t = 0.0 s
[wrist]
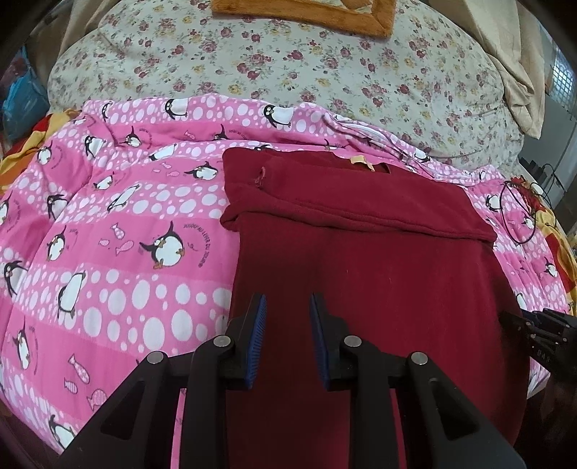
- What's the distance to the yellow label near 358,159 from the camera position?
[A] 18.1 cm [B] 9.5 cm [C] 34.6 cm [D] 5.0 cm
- [C]
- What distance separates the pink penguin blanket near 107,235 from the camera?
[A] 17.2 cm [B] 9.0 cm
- [A]
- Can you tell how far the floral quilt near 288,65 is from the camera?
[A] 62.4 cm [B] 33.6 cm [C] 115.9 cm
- [B]
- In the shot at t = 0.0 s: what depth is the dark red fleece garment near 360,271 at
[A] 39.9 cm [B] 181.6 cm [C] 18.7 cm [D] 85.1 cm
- [C]
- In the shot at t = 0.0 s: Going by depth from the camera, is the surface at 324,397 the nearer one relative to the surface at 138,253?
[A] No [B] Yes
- [B]
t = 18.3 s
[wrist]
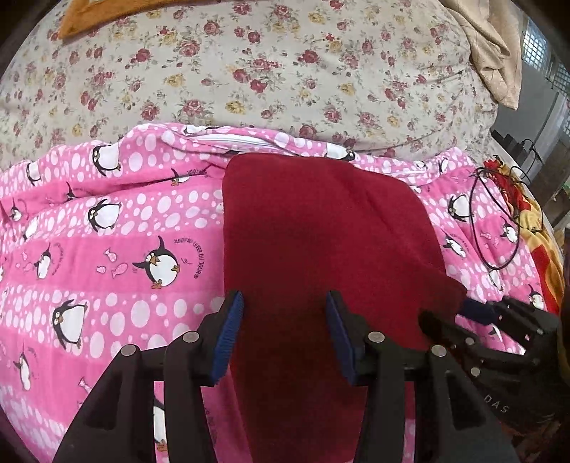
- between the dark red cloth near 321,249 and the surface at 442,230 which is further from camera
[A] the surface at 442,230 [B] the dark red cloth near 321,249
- [A]
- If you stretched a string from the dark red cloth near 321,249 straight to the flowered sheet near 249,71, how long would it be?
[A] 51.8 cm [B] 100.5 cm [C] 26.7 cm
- [C]
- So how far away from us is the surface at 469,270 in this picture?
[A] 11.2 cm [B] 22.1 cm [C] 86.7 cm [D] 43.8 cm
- [B]
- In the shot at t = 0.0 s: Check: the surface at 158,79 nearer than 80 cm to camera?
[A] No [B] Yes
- [B]
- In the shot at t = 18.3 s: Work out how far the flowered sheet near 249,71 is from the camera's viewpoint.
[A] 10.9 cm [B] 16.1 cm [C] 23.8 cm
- [C]
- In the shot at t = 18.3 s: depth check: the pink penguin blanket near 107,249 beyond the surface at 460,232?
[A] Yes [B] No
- [B]
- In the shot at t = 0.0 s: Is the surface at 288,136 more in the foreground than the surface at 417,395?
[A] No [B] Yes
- [A]
